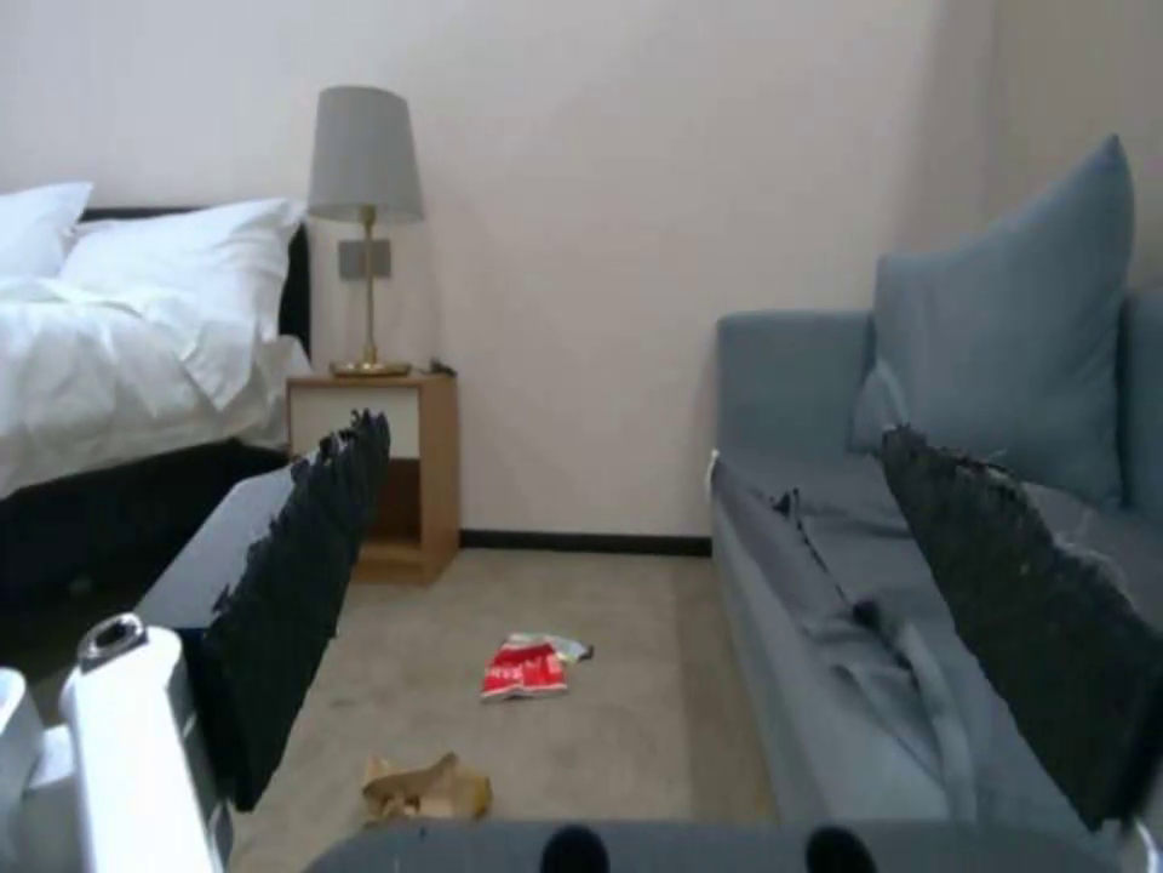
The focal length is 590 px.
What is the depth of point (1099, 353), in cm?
103.8
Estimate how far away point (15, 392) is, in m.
0.950
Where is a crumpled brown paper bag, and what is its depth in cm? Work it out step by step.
Location: (424, 788)
Edge pixels: (361, 790), (490, 784)
Span in the image = sqrt((490 - 361)^2 + (790 - 784)^2) = 129 px
True span ≈ 18.1 cm
Depth = focal length * true span / span in the image = 590 * 18.1 / 129 = 82.8 cm
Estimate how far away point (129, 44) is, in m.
1.928
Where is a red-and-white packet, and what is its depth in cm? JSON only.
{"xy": [523, 668], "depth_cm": 119.5}
